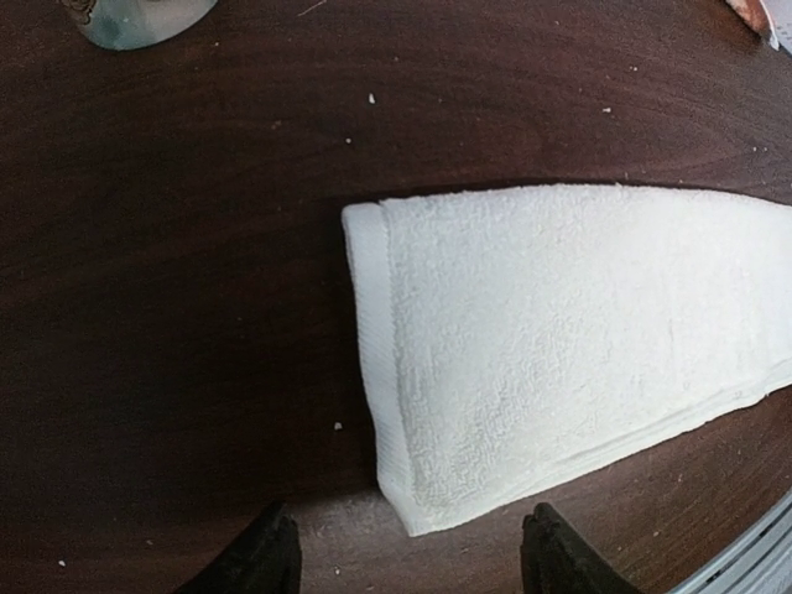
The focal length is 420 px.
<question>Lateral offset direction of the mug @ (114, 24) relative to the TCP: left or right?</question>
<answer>For the mug @ (114, 24), it's left.</answer>
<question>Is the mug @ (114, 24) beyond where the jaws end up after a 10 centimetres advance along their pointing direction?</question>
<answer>No.</answer>
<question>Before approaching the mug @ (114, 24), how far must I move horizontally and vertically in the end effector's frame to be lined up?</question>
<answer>You'd move 11.4 centimetres left and 14.3 centimetres up.</answer>
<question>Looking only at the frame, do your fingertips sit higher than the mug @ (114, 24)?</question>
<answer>No.</answer>
